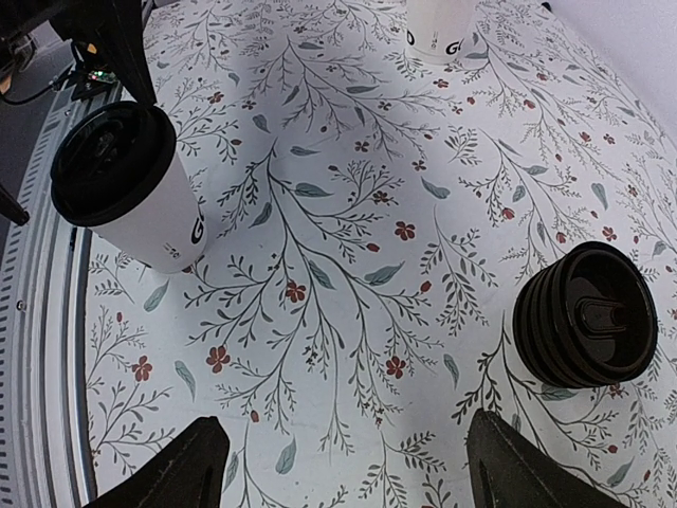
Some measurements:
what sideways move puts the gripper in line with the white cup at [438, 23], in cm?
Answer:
right: 10.4 centimetres
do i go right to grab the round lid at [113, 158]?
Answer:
no
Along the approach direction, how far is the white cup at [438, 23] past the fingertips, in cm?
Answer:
33.0 centimetres
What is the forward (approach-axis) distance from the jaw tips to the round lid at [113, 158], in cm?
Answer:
10.8 centimetres
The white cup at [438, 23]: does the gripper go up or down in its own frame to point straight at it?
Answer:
up
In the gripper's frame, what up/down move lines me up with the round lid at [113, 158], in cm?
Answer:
up: 6.3 centimetres
